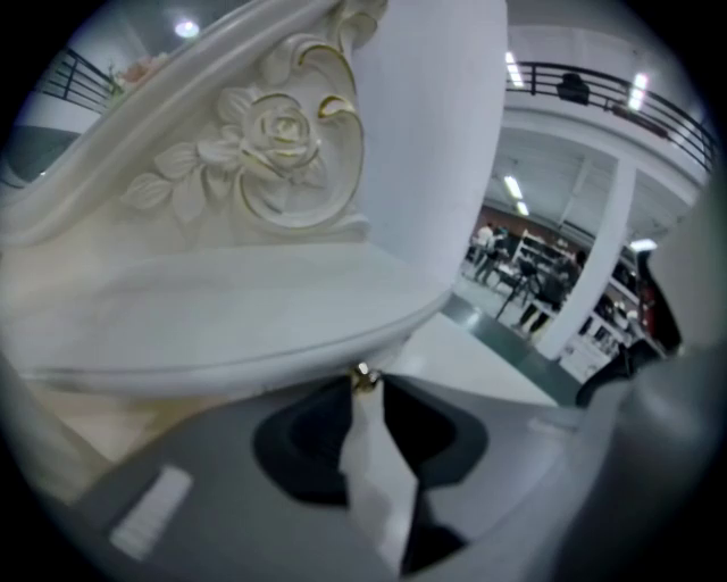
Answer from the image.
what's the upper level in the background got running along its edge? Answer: a dark metal railing
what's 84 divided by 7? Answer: 84 divided by 7 is 12.
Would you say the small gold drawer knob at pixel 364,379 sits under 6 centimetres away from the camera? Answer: No.
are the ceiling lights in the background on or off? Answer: The ceiling lights are on.
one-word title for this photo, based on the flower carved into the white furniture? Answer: Rose
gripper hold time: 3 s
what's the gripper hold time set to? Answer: The gripper hold time is set to 3 s.
